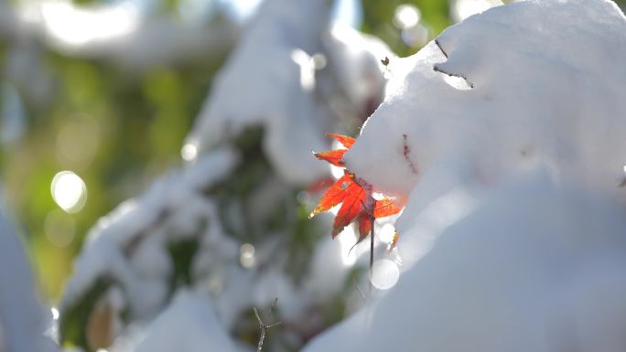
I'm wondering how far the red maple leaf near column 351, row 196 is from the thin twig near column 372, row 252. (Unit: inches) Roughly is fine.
2 in
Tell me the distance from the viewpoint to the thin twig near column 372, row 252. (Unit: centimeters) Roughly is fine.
72 cm
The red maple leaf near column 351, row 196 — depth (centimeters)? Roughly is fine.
77 cm
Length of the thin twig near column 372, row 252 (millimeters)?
45 mm
